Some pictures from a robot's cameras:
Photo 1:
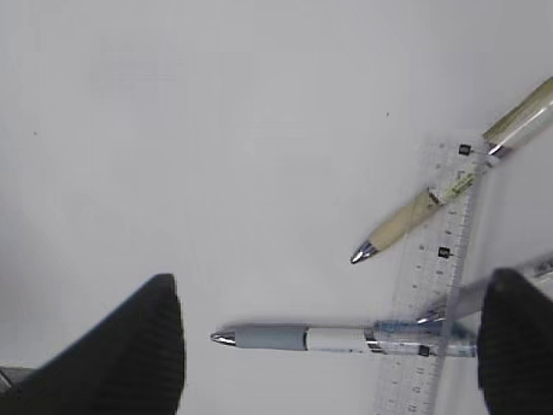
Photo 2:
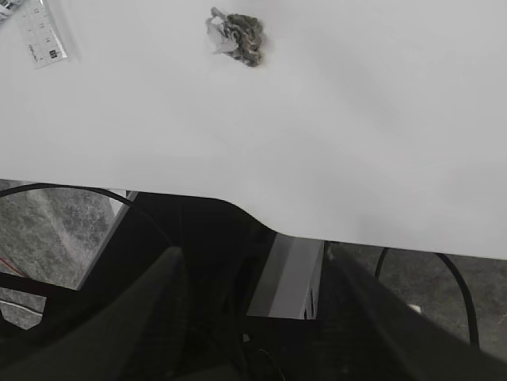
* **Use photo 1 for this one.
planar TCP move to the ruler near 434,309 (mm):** right by 53 and down by 106
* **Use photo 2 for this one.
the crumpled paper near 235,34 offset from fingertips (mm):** left by 6, up by 53 and forward by 152
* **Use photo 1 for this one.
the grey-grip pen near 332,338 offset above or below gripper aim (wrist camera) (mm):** down by 135
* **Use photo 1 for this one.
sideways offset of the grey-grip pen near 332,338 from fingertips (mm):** right by 4
